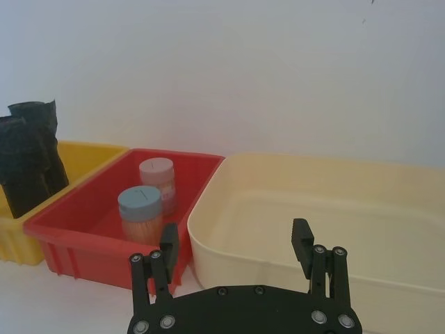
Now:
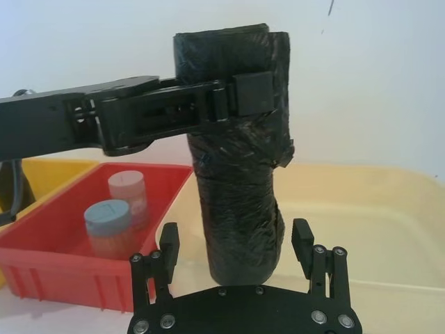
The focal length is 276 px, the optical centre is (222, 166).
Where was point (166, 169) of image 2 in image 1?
[195, 157]
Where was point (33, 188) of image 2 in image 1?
[67, 171]
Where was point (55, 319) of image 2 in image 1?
[89, 297]
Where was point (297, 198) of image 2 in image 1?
[328, 193]
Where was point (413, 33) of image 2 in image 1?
out of view
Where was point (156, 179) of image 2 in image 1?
[185, 167]
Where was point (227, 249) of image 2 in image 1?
moved
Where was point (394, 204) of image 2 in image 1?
[433, 204]
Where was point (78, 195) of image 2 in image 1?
[110, 179]
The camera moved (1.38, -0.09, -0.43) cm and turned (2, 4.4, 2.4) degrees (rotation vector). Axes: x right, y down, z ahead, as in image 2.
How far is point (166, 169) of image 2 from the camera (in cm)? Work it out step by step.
Same point in image 1: (195, 157)
Lens distortion: small
With the camera's turn undone = (195, 157) rotated by (-2, -4.4, -2.4) degrees = (173, 168)
Parallax in x = 173 - 166 = 7 px, too small to triangulate
Depth by eye: about 47.0 cm
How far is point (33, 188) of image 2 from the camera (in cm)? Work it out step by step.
Same point in image 1: (67, 171)
Lens distortion: small
With the camera's turn undone = (67, 171) rotated by (-2, -4.4, -2.4) degrees = (38, 188)
Parallax in x = 38 - 33 = 5 px, too small to triangulate
Depth by eye: about 53.4 cm
